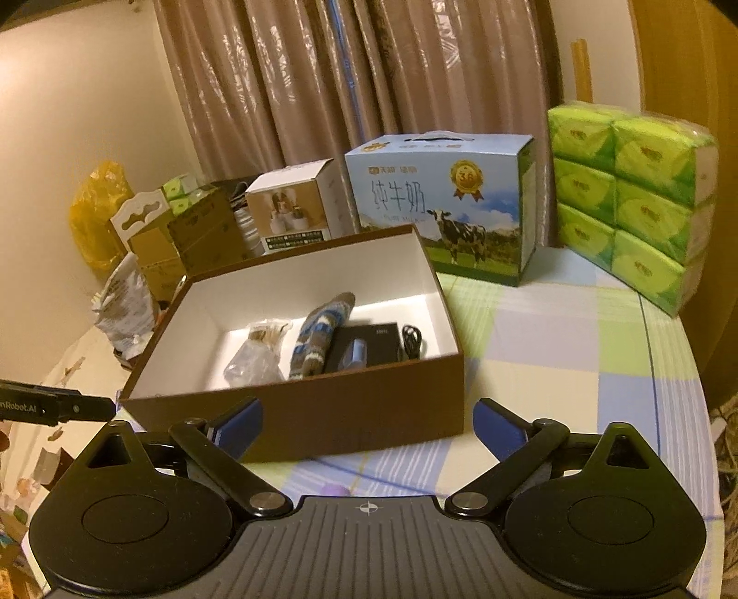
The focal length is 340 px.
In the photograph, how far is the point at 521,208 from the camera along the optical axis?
399 millimetres

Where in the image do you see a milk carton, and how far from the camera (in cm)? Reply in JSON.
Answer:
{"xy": [443, 208], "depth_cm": 46.3}

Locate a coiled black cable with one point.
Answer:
(413, 343)

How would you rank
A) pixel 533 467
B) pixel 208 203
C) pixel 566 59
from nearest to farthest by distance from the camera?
pixel 533 467
pixel 566 59
pixel 208 203

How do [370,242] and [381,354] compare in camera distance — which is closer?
[381,354]

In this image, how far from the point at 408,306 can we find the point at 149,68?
1.970 metres

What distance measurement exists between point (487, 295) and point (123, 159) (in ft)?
5.921

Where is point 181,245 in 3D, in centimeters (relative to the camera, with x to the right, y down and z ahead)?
(-65.8, -25.5, 106.6)

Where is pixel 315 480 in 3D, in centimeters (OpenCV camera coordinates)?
(-5.3, 16.1, 31.2)

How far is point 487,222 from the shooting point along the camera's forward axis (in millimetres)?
436

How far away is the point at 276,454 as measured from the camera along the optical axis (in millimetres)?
325

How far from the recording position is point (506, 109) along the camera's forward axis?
3.493 ft

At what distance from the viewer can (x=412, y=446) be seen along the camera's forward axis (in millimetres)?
321

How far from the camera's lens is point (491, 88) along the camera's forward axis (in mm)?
1022

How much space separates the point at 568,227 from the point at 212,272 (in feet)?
1.883

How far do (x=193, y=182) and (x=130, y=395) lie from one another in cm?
126.4

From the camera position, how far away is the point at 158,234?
101.5 cm

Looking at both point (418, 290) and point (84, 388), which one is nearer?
point (418, 290)

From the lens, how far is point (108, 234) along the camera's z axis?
3.744ft
